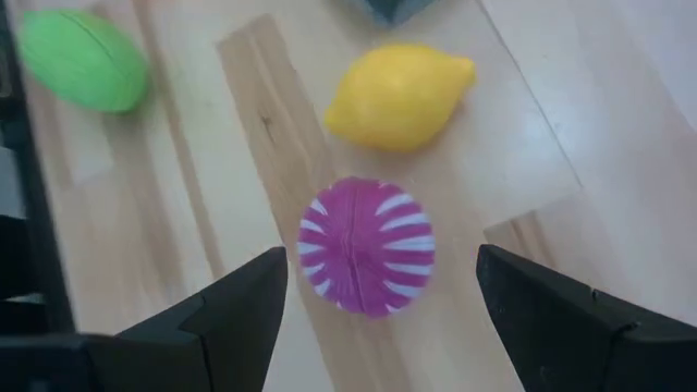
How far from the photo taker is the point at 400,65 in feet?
0.437

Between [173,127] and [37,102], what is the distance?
0.377 ft

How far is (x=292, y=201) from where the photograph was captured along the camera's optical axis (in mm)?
178

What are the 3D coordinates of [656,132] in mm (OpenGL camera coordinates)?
(123, 26, -140)

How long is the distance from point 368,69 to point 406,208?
0.182 feet

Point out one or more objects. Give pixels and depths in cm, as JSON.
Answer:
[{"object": "spiky purple fruit", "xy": [366, 247], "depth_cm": 12.4}, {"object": "yellow lemon", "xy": [400, 95], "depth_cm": 13.1}]

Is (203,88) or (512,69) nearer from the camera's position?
(512,69)

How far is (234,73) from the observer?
195 millimetres

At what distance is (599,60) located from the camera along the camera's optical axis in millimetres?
148

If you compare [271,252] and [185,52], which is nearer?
[271,252]

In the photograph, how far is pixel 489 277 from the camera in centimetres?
9.9

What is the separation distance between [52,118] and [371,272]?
241 millimetres

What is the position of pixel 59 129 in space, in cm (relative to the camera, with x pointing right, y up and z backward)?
(-18.8, 4.5, -22.7)

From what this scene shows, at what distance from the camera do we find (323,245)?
0.129 m

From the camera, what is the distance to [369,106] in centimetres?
13.4

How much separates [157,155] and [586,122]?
0.716ft

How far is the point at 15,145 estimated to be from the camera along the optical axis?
0.232 meters
